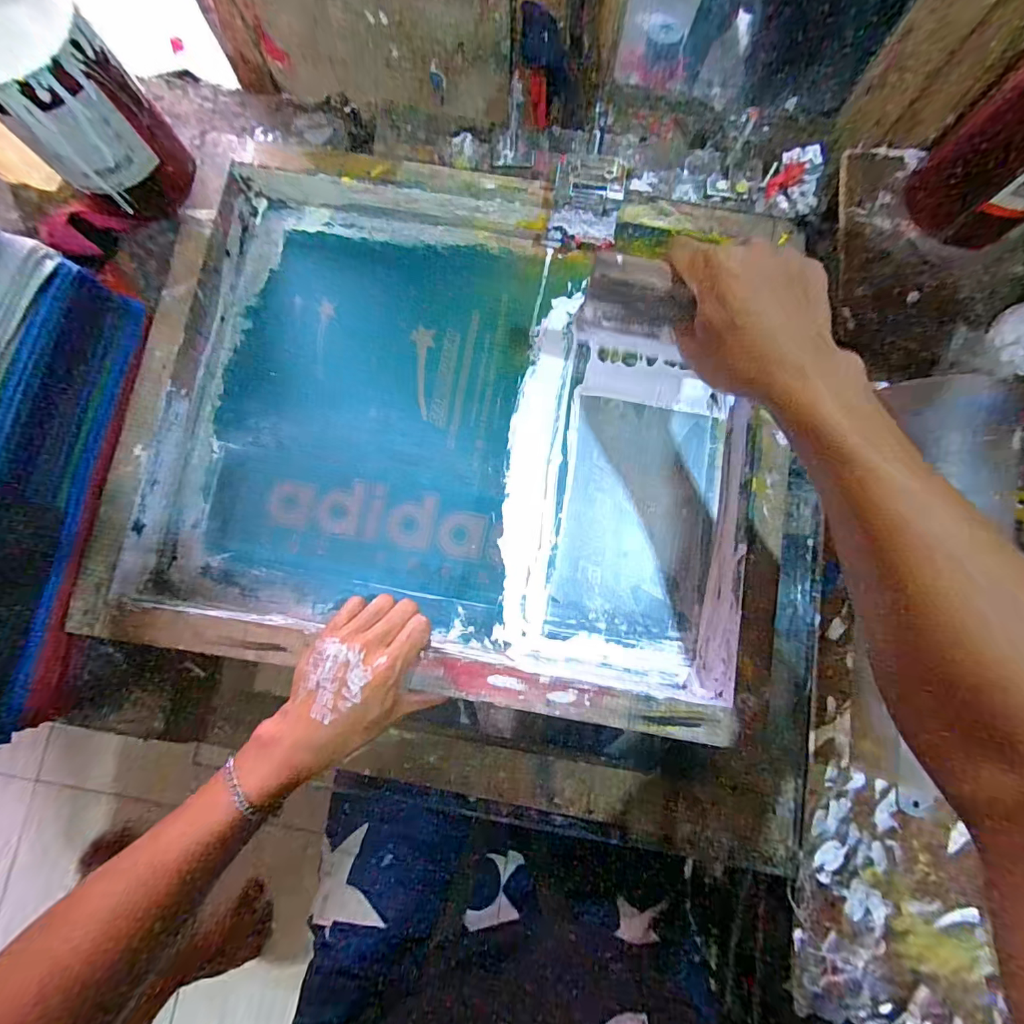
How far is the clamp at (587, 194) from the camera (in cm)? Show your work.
Edges: (586, 154), (586, 245)
Real size ~ 8.3 cm
Apparent size = 245 - 154 = 91 px
Focal length ~ 460 px
Distance from the camera = focal length * real size / apparent size = 460 * 8.3 / 91 = 42.0 cm
